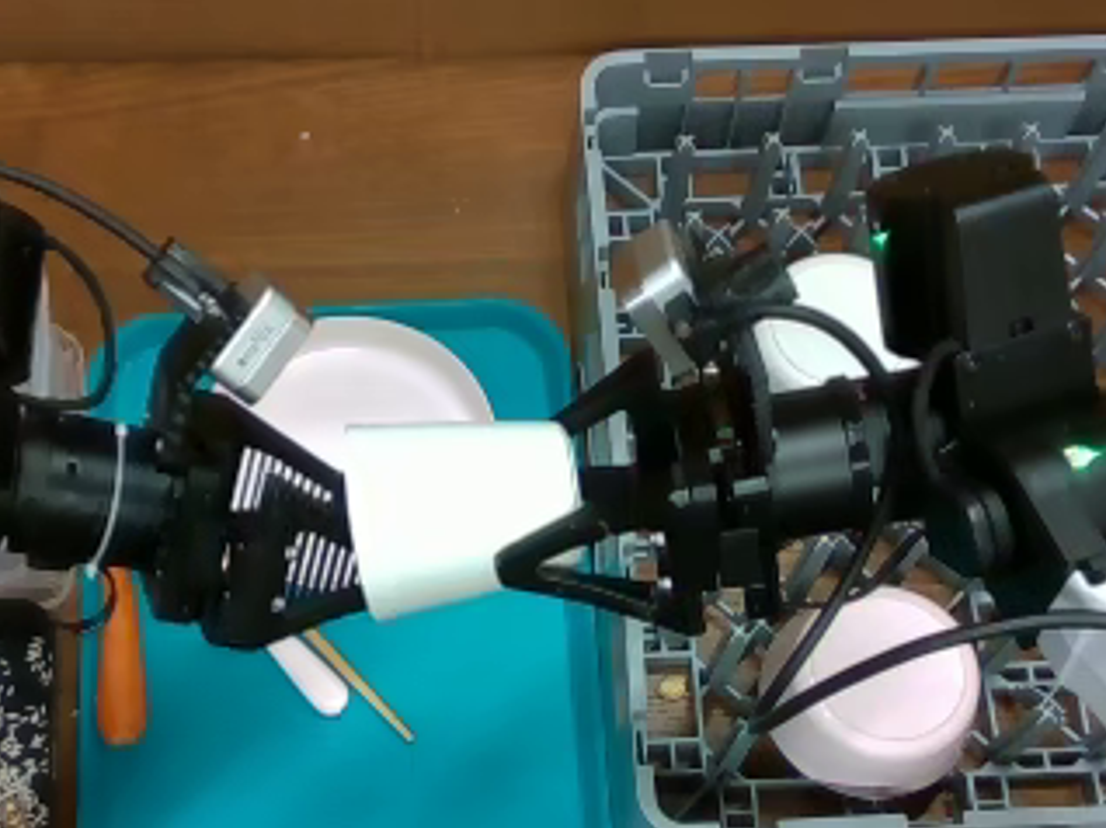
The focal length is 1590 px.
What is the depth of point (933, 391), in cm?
57.6
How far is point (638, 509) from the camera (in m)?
0.563
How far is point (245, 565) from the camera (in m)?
0.581
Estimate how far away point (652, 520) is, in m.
0.560
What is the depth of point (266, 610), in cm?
59.6
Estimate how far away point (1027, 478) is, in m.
0.501
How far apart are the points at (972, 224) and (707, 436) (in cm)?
11.5
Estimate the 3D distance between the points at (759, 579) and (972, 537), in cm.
9.6
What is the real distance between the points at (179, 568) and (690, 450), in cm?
19.3
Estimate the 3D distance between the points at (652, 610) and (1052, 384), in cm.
16.0
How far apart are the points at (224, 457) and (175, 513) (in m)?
0.050
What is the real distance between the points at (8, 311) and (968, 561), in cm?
35.8
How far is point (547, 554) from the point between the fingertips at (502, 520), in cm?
3.9
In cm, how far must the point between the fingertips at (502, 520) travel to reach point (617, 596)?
5.8
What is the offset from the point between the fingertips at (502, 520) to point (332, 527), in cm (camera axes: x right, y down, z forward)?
-6.5, 0.4, -2.2
